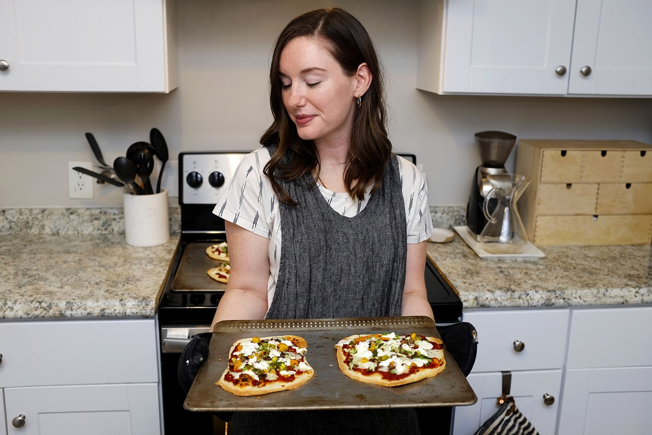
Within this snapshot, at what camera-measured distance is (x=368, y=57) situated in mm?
1321

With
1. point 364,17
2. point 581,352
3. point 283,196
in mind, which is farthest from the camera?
point 364,17

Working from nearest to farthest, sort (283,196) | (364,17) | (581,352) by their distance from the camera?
(283,196) → (581,352) → (364,17)

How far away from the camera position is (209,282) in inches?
67.9

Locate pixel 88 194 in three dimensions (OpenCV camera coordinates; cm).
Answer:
(-87, -8, 211)

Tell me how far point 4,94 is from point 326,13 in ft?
4.34

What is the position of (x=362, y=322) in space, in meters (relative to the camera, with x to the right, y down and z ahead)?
(0.08, 0.24, 1.30)

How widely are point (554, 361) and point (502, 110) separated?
0.95 meters

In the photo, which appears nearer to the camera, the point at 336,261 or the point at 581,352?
the point at 336,261

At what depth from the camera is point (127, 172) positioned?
5.99ft

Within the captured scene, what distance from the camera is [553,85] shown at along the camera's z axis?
1826mm

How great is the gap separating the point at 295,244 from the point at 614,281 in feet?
3.36

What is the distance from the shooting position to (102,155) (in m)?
2.04

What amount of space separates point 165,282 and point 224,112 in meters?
0.70

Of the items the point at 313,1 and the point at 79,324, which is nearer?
the point at 79,324

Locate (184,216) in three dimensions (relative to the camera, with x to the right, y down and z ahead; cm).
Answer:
(-51, 0, 208)

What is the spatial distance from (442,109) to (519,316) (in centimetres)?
86

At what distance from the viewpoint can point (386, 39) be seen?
2.07 meters

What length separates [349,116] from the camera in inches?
54.6

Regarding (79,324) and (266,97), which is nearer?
(79,324)

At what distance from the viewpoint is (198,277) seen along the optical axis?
1761 mm

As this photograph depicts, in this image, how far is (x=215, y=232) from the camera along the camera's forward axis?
2.10 m

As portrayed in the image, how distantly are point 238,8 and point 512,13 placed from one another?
91 cm
